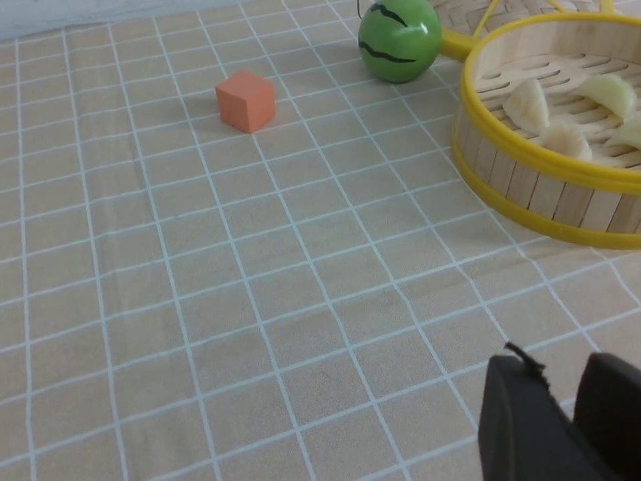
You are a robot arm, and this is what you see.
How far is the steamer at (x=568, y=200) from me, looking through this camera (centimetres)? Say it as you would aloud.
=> Forty-one centimetres
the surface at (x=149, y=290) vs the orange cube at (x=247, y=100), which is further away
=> The orange cube at (x=247, y=100)
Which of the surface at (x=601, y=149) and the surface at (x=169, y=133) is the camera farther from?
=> The surface at (x=169, y=133)
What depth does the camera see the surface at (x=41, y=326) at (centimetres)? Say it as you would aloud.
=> Thirty-nine centimetres
